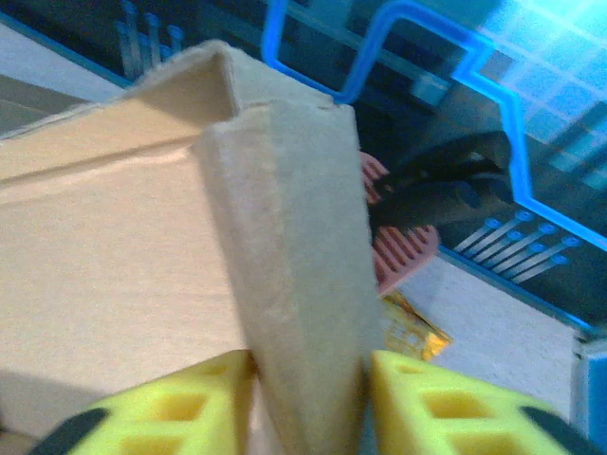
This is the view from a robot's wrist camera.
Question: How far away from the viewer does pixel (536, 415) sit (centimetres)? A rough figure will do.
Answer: 6 centimetres

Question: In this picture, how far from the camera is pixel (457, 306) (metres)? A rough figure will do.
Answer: 0.56 metres

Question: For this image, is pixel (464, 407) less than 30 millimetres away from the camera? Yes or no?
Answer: No

